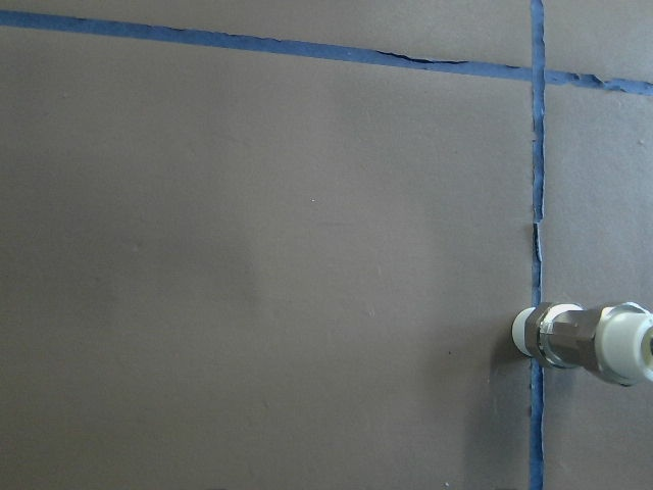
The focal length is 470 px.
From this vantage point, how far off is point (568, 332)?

260 millimeters.

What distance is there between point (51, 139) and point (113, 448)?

187 millimeters.

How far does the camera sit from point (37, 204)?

281 millimeters.

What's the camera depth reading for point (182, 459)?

280 millimeters.

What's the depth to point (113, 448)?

275 millimeters.

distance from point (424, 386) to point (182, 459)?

155 millimeters.

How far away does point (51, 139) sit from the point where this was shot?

286 millimeters.

